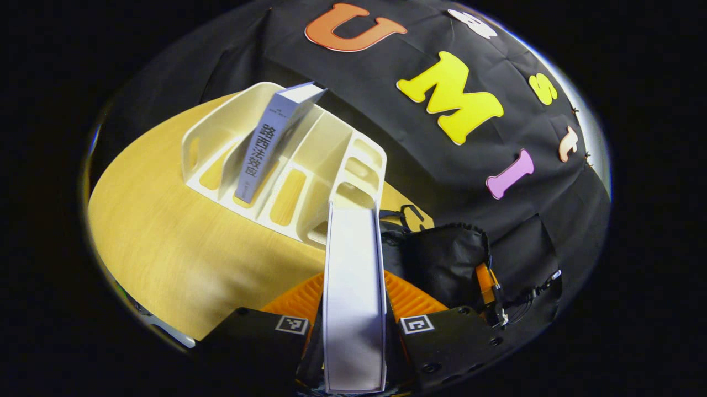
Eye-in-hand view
Prompt: Which has the larger distance to the camera, the white book at column 353, row 286 or the surface at column 279, row 260?
Response: surface at column 279, row 260

Prompt: Compare the depth of the surface at column 216, row 167 and the surface at column 386, row 173; which is closer to the camera?
Response: surface at column 216, row 167

Prompt: Is the surface at column 406, row 154 less than 130 centimetres out from the lens?
Response: yes

Prompt: Has the surface at column 376, row 90 got more than 30 centimetres of space between it and the camera?
Response: yes

Prompt: Between the surface at column 355, row 238 and the surface at column 249, row 112, what's closest to the camera?
Response: surface at column 355, row 238

Prompt: Give an estimate of the distance between the white book at column 353, row 286 and the surface at column 386, row 173. In cm, please. Digits only.
Response: 66.6

